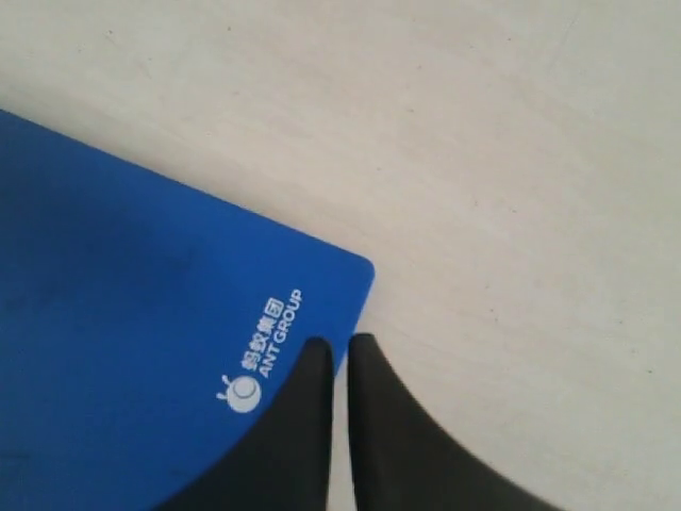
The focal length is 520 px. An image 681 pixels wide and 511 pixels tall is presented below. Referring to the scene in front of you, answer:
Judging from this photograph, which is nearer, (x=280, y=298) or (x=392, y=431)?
(x=392, y=431)

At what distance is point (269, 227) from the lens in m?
0.163

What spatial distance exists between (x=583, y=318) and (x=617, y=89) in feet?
0.258

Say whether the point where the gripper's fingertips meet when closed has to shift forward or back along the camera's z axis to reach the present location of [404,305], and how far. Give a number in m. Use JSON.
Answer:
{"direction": "forward", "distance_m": 0.044}

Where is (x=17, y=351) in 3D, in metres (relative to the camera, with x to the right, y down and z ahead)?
(-0.092, 0.034, 0.152)

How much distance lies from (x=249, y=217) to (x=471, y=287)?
73 millimetres

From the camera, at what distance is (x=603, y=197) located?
172mm

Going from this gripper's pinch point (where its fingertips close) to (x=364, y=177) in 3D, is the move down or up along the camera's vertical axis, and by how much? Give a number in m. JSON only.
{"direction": "up", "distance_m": 0.052}

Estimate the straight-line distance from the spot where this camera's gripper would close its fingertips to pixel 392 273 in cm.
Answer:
5.3

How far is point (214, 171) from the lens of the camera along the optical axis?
17.1 cm

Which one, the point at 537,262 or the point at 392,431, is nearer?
the point at 392,431

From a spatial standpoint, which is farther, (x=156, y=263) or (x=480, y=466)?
(x=156, y=263)

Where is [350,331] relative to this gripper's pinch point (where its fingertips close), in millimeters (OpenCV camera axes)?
(2, -4, 38)

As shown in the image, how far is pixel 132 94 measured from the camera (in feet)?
0.573

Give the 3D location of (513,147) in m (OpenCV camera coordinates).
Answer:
(0.058, -0.028, 0.175)

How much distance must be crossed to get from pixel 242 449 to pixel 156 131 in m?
0.126

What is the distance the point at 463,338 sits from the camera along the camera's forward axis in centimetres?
16.3

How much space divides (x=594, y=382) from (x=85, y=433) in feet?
0.492

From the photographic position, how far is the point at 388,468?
6.8cm

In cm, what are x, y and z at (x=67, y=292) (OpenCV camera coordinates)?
(-8.0, 1.7, 15.6)

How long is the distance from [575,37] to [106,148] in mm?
162

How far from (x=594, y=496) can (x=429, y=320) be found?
69mm

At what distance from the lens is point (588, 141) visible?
176 mm

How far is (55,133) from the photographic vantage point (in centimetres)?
16.7

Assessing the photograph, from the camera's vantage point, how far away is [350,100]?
0.176 m
